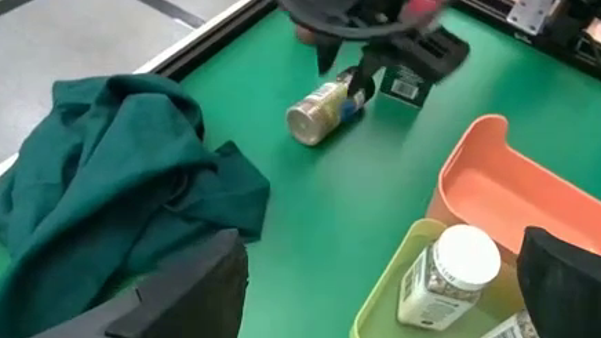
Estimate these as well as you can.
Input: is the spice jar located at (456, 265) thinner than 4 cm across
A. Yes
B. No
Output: B
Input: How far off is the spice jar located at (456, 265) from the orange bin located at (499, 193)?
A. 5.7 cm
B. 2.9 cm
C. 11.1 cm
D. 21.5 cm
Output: D
